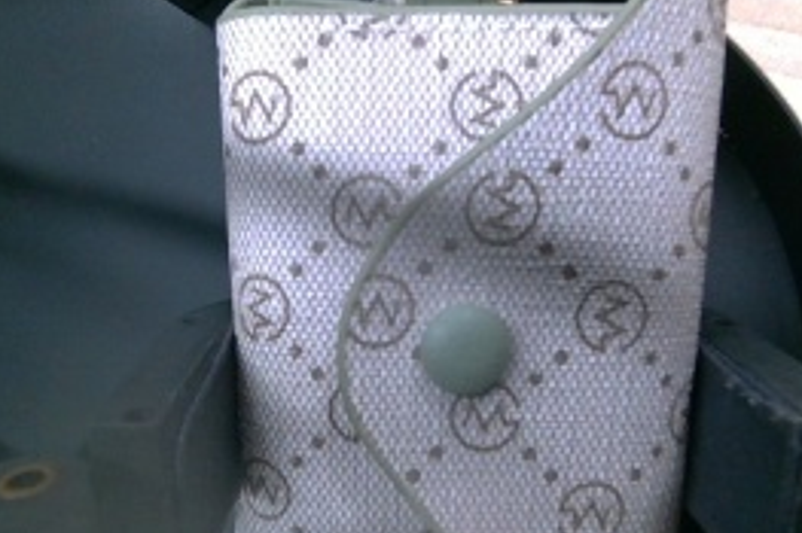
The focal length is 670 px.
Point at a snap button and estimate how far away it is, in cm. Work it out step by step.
Pixel: (468, 351)
Endpoints: (447, 391), (488, 309)
Size in pixels = √((488 − 447)² + (391 − 309)²) = 92 px
Real size ≈ 1.0 cm
Distance from the camera = focal length × real size ÷ size in pixels = 670 × 1.0 ÷ 92 = 7.3 cm
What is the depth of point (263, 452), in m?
0.083
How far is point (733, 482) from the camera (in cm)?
7.6
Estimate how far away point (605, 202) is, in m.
0.072
